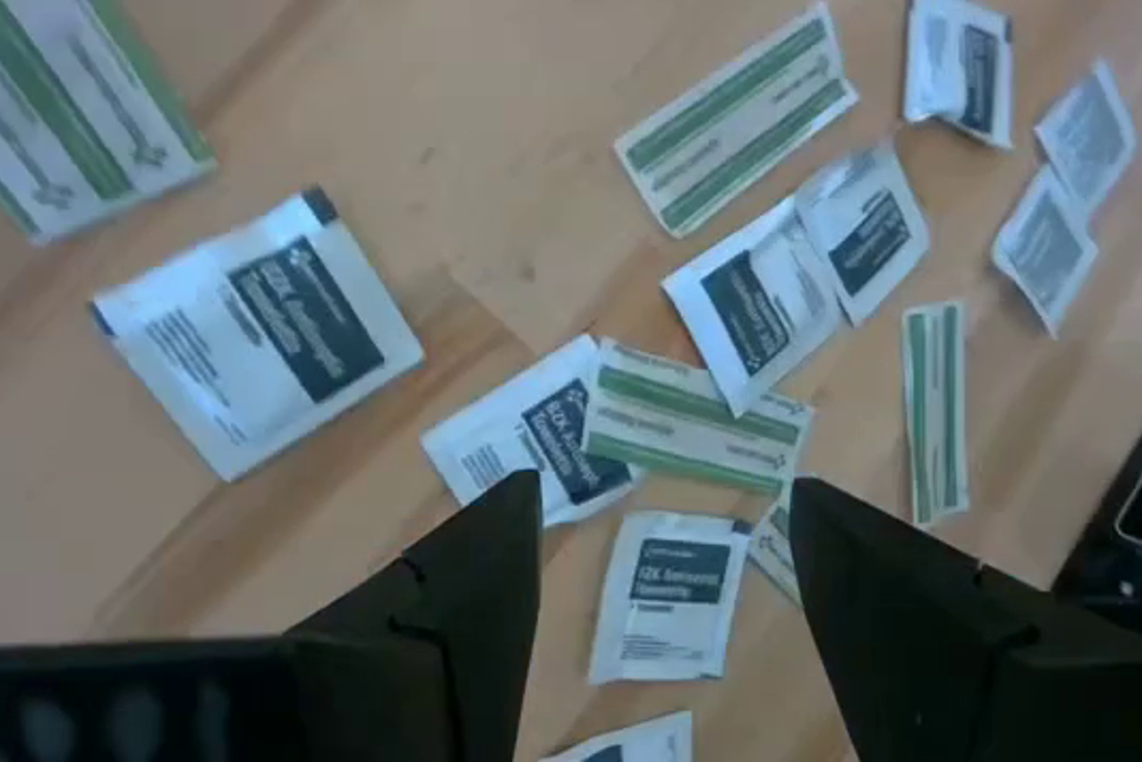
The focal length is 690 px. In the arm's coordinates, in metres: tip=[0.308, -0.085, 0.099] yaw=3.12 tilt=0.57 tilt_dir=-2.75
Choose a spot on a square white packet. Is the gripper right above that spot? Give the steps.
Square white packet: at (513, 432)
Spot straight below the gripper: (478, 416)
Error right in the image ~ 0.010 m
Error up in the image ~ -0.006 m
Image right, in the arm's axes = (cos(yaw), sin(yaw)) = (cos(3.12), sin(3.12)) = (-1.000, 0.022)
Image up, in the arm's axes = (-sin(yaw), cos(yaw)) = (-0.022, -1.000)
Move = error right * image right + error up * image up = 0.010 * (-1.000, 0.022) + (-0.006) * (-0.022, -1.000) = (-0.010, 0.006) m
New position = tip + move = (0.308, -0.085) + (-0.010, 0.006) = (0.298, -0.079) m
Distance to move = sqrt((-0.010)**2 + 0.006**2) = 0.012 m
Lined up (within 0.02 m)? 0.012 < 0.02, so yes
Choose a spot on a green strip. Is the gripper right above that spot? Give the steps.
Green strip: at (769, 144)
Spot straight below the gripper: (478, 416)
Error right in the image ~ 0.096 m
Error up in the image ~ 0.080 m
Image right, in the arm's axes = (cos(yaw), sin(yaw)) = (cos(3.12), sin(3.12)) = (-1.000, 0.022)
Image up, in the arm's axes = (-sin(yaw), cos(yaw)) = (-0.022, -1.000)
Move = error right * image right + error up * image up = 0.096 * (-1.000, 0.022) + 0.080 * (-0.022, -1.000) = (-0.098, -0.078) m
New position = tip + move = (0.308, -0.085) + (-0.098, -0.078) = (0.210, -0.163) m
Distance to move = sqrt((-0.098)**2 + (-0.078)**2) = 0.125 m
Lined up (within 0.02 m)? 0.125 >= 0.02, so no
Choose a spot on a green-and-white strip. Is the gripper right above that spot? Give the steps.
Green-and-white strip: at (664, 427)
Spot straight below the gripper: (478, 416)
Error right in the image ~ 0.059 m
Error up in the image ~ -0.009 m
Image right, in the arm's axes = (cos(yaw), sin(yaw)) = (cos(3.12), sin(3.12)) = (-1.000, 0.022)
Image up, in the arm's axes = (-sin(yaw), cos(yaw)) = (-0.022, -1.000)
Move = error right * image right + error up * image up = 0.059 * (-1.000, 0.022) + (-0.009) * (-0.022, -1.000) = (-0.059, 0.010) m
New position = tip + move = (0.308, -0.085) + (-0.059, 0.010) = (0.249, -0.075) m
Distance to move = sqrt((-0.059)**2 + 0.010**2) = 0.060 m
Lined up (within 0.02 m)? 0.060 >= 0.02, so no
